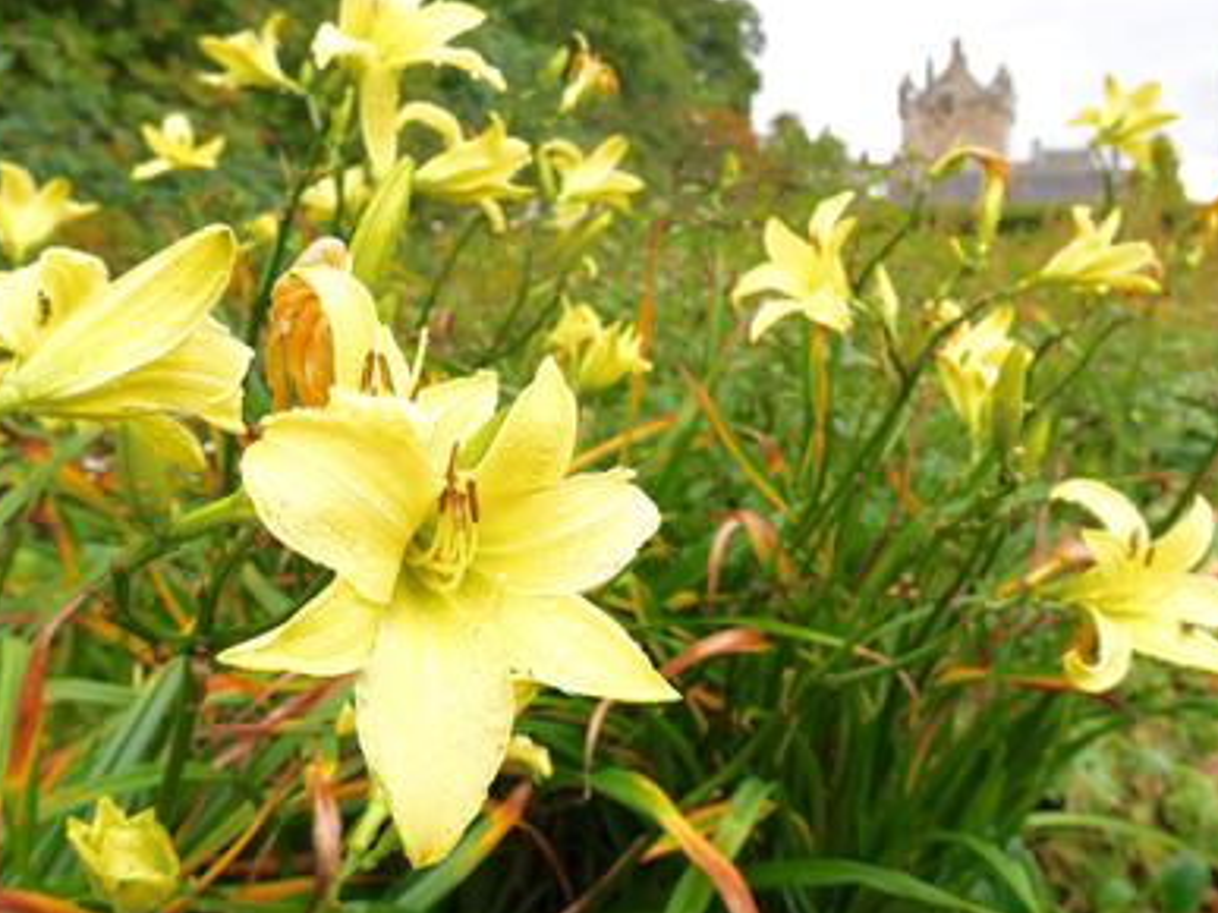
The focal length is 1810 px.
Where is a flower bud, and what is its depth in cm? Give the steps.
Position in the image: (382, 228)
Opposite edges: (369, 291), (404, 158)
Size in the image = √((404 - 369)² + (291 - 158)²) = 138 px
True size ≈ 3.8 cm
Depth = focal length · true size / size in the image = 1810 · 3.8 / 138 = 49.8 cm
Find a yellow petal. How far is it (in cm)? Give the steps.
Position in the image: (432, 719)
Opposite edges: (432, 596), (435, 861)
Size in the image = √((435 - 432)² + (861 - 596)²) = 265 px
True size ≈ 6.1 cm
Depth = focal length · true size / size in the image = 1810 · 6.1 / 265 = 41.7 cm
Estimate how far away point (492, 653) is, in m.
0.432
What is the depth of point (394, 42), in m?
0.676
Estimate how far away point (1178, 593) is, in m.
0.650
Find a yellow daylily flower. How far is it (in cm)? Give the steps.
Position in the image: (448, 580)
Opposite edges: (423, 417), (448, 851)
Size in the image = √((448 - 423)² + (851 - 417)²) = 435 px
True size ≈ 10.2 cm
Depth = focal length · true size / size in the image = 1810 · 10.2 / 435 = 42.4 cm
